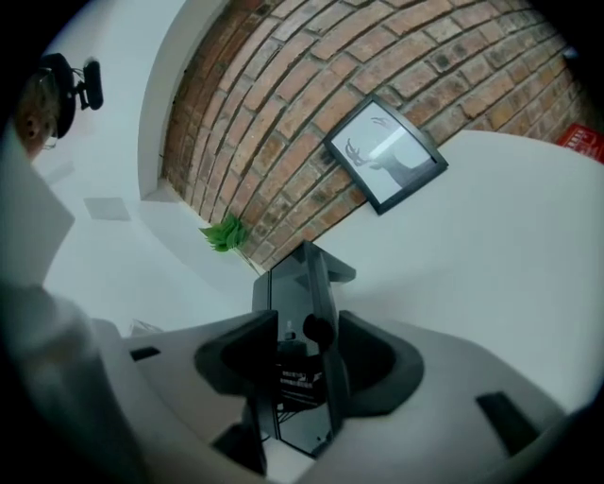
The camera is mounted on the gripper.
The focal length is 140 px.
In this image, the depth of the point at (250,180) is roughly 385 millimetres.
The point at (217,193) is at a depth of 442 millimetres.
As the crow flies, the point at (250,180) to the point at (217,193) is 161 millimetres.
